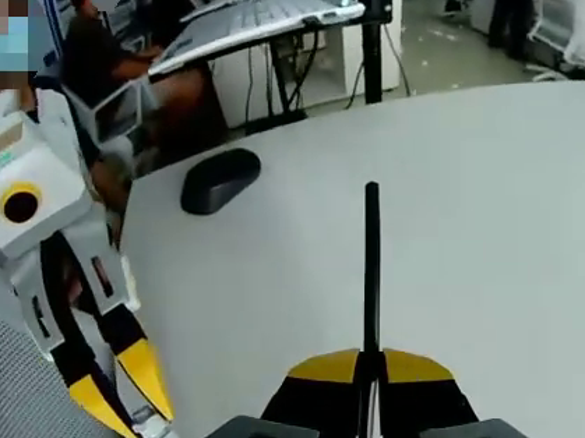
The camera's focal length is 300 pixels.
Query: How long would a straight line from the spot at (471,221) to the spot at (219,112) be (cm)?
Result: 161 cm or so.
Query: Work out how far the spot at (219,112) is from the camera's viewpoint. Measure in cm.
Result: It's 161 cm away.
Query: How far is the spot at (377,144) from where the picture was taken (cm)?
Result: It's roughly 33 cm from the lens.
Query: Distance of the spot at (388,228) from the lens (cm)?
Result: It's about 26 cm away.
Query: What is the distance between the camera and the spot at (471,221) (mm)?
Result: I'd say 239 mm.
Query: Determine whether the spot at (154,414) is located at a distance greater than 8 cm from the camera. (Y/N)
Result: Y
